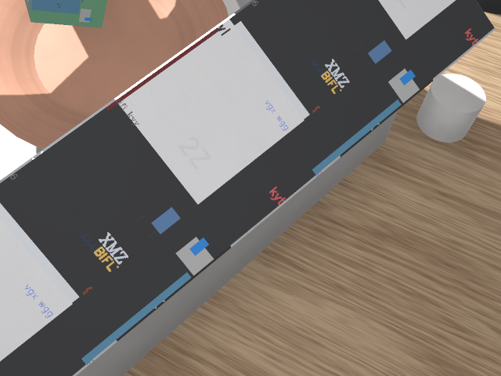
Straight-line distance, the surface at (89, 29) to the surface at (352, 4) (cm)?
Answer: 27.7 cm
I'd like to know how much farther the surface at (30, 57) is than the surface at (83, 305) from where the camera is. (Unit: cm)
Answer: 22.8 cm
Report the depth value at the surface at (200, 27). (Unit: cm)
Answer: 37.9 cm
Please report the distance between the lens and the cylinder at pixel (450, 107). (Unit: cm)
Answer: 37.4 cm
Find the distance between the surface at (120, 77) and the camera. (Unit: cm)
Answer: 37.0 cm
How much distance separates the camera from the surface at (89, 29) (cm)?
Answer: 38.2 cm
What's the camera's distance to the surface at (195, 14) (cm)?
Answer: 38.3 cm
